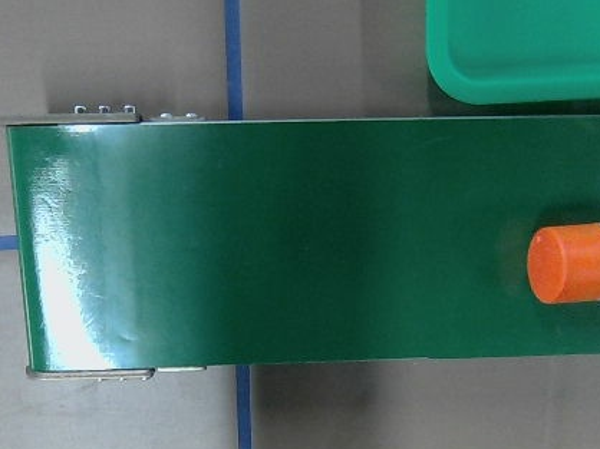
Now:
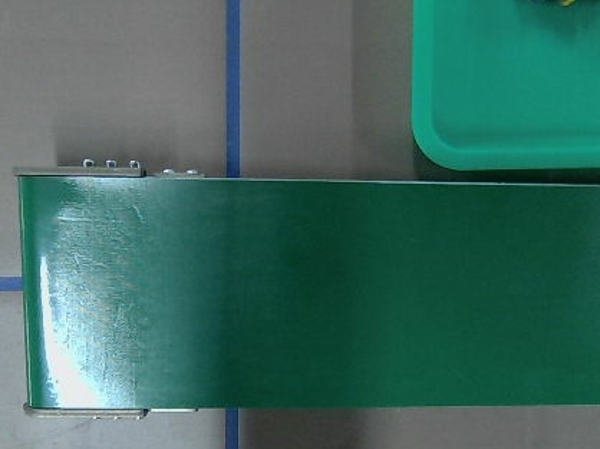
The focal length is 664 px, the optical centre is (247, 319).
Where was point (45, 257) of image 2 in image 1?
[39, 213]
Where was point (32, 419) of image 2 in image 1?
[36, 382]
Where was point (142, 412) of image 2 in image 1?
[149, 372]
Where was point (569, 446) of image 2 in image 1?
[593, 395]
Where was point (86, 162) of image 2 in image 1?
[78, 109]
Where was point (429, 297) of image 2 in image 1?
[447, 243]
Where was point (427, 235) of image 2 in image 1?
[444, 177]
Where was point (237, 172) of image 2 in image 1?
[240, 115]
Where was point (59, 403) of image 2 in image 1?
[61, 366]
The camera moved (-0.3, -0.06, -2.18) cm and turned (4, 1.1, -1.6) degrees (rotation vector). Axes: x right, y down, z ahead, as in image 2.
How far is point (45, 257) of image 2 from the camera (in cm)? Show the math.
Match in image 1: (39, 213)
Lens distortion: small
Without the rotation = (39, 213) rotated by (-4, -1.1, 1.6) degrees = (29, 254)
Parallax in x = 29 - 45 = -16 px
Pixels from centre = 29 - 247 = -218 px
Depth = (focal length · move right - pixels from centre · move ahead) / parallax = (664 · (-0.3) - (-218) · (-2.18)) / (-16) = (-199.2 - 475.24) / (-16) = -674.44 / (-16) = 42.2 cm
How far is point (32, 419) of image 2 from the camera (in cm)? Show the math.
Match in image 1: (36, 382)
Lens distortion: small
Without the rotation = (36, 382) rotated by (-4, -1.1, 1.6) degrees = (18, 423)
Parallax in x = 18 - 32 = -14 px
Pixels from centre = 18 - 247 = -229 px
Depth = (focal length · move right - pixels from centre · move ahead) / parallax = (664 · (-0.3) - (-229) · (-2.18)) / (-14) = (-199.2 - 499.22) / (-14) = -698.42 / (-14) = 49.9 cm
